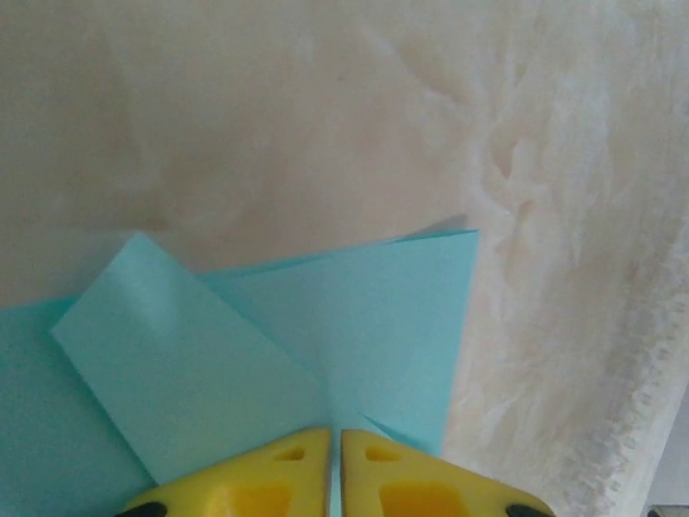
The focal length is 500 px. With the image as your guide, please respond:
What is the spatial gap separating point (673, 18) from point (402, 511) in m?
0.192

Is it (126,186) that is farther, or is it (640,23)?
(640,23)

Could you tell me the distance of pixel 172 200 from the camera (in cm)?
6.0

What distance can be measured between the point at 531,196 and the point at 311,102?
8.1 centimetres

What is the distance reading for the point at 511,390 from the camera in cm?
15.8

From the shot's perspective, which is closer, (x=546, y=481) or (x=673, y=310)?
(x=546, y=481)

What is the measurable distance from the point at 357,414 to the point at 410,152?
2.04 inches

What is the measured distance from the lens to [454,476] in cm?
7.1

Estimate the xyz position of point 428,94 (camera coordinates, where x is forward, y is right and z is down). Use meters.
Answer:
(0.090, 0.015, -0.029)

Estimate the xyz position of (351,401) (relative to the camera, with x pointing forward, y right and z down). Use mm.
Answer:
(96, 1, 28)

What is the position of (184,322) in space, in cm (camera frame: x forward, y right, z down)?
(6.5, -2.1, 0.9)

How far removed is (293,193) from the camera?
0.074 m

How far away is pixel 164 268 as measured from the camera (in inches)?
2.41

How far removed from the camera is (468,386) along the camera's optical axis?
134 mm

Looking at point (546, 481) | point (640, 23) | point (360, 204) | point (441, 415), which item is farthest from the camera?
point (546, 481)

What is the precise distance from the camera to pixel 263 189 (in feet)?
0.229

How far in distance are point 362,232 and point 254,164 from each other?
0.026 m

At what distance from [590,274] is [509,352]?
5.9cm

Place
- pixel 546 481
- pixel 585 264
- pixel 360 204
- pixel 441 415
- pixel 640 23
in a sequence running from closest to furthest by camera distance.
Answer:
pixel 360 204 → pixel 441 415 → pixel 640 23 → pixel 585 264 → pixel 546 481

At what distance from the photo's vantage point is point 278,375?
8.0cm

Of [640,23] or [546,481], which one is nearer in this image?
[640,23]

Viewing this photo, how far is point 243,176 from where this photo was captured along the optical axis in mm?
67

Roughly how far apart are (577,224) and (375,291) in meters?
0.100
